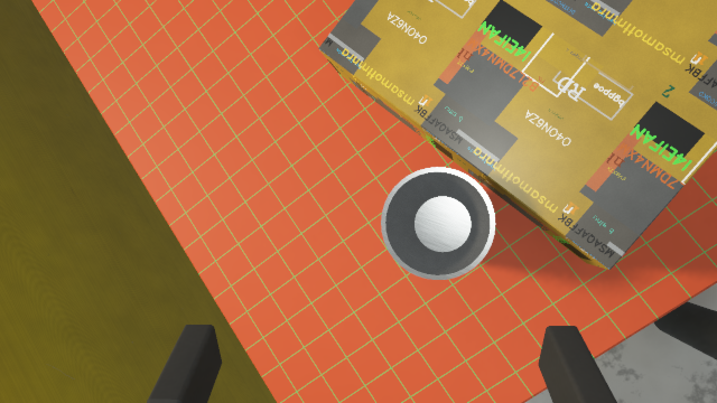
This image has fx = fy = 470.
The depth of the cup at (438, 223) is 14.4 inches.
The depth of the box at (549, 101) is 11.8 inches.
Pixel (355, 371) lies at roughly 14.8 inches from the camera.
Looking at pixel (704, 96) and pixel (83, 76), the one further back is pixel (83, 76).
